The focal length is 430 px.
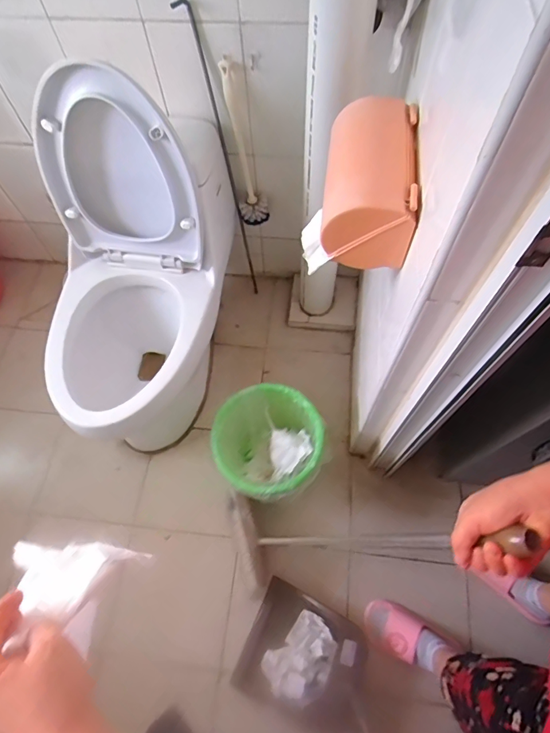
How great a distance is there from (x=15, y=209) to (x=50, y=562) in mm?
1288

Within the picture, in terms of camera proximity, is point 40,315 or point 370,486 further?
point 40,315

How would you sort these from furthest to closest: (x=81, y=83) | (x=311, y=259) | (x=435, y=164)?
(x=81, y=83) > (x=311, y=259) > (x=435, y=164)

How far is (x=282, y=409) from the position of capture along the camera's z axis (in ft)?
3.699

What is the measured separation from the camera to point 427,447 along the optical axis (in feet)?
3.803

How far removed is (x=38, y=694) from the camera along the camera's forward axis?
29.4 centimetres

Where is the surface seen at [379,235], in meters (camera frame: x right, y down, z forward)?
(0.156, -0.195, 0.641)

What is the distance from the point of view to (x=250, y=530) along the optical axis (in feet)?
3.653

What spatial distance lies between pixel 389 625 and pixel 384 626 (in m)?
0.018

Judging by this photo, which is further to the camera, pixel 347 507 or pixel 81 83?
pixel 347 507

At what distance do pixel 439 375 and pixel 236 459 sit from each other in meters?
0.604

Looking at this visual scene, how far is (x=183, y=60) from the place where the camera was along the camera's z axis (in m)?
0.941

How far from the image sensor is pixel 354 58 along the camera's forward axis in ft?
2.410

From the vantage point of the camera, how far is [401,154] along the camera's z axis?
632 millimetres

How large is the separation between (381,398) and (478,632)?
0.678 m

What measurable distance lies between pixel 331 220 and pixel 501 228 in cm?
25.4

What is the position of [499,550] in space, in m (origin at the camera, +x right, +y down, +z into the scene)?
(0.210, 0.172, 0.402)

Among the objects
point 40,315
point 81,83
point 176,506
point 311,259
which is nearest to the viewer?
point 311,259

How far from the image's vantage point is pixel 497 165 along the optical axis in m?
0.375

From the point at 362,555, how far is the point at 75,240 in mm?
1097

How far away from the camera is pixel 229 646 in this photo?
1065mm

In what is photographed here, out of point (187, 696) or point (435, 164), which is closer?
point (435, 164)

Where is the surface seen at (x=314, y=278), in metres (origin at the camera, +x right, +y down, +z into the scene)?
(0.129, -0.284, 1.388)
